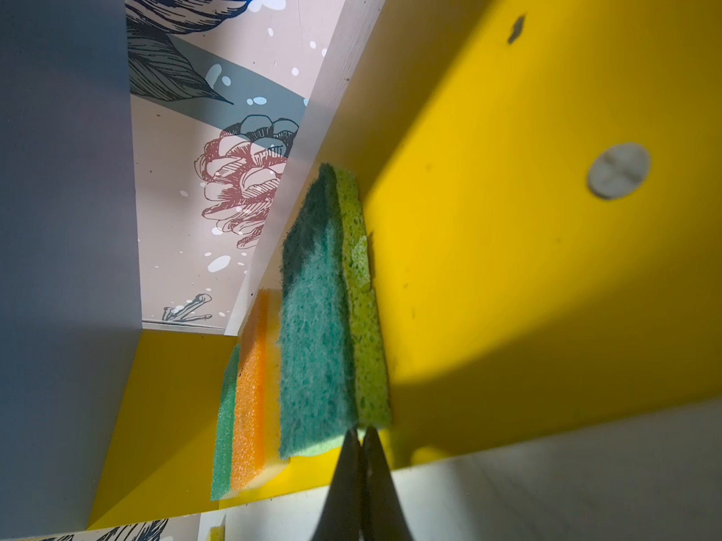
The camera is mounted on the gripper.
the shelf near x=540, y=234 distance from viewpoint: 7 centimetres.
the dark green sponge near x=315, y=337 distance from viewpoint: 13 centimetres.
the point at x=244, y=265 distance from viewpoint: 62 centimetres.
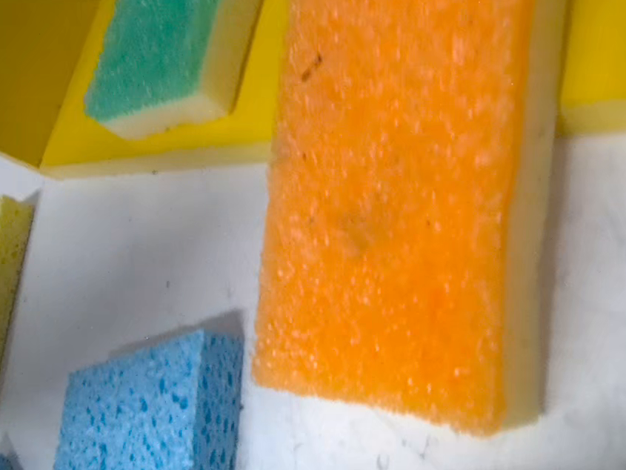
the point at x=439, y=409 distance from viewpoint: 9 centimetres.
the orange sponge near x=401, y=169 distance from viewpoint: 11 centimetres.
the point at x=402, y=266 distance from viewpoint: 10 centimetres.
